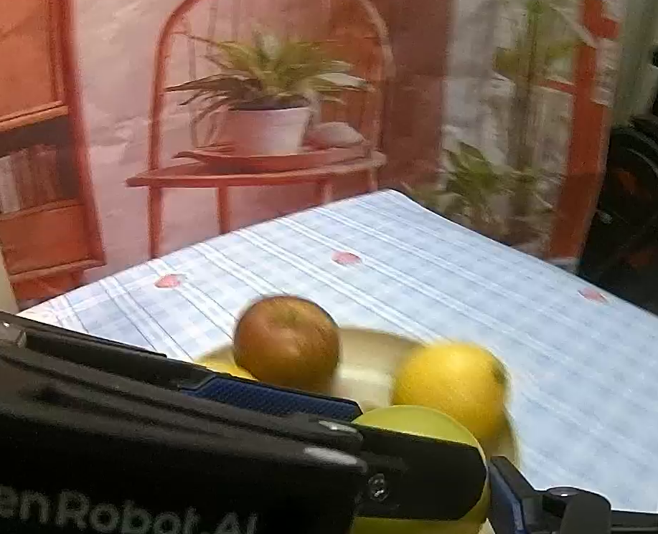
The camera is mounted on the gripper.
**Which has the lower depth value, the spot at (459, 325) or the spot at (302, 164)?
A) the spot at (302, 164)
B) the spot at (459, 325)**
B) the spot at (459, 325)

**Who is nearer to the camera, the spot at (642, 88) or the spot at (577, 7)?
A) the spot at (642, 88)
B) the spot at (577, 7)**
B) the spot at (577, 7)

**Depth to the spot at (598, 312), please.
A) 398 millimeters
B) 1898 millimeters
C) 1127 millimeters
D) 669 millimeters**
A) 398 millimeters

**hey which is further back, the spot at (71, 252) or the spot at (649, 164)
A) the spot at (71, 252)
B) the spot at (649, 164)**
B) the spot at (649, 164)

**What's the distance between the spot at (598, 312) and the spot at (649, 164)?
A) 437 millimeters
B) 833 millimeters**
B) 833 millimeters

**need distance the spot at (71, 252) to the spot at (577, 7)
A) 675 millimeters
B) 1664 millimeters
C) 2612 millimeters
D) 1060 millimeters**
D) 1060 millimeters

